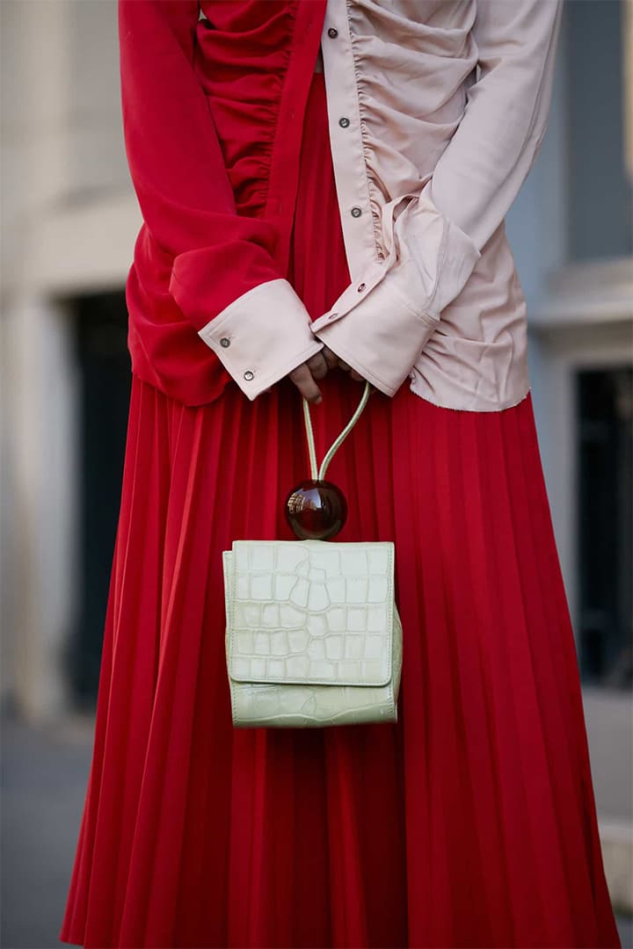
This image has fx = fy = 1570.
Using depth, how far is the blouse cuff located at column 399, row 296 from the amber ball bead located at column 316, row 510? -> 0.7 ft
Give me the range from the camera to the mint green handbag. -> 4.6 ft
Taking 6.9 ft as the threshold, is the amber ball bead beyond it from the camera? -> no
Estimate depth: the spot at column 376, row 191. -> 5.1 ft
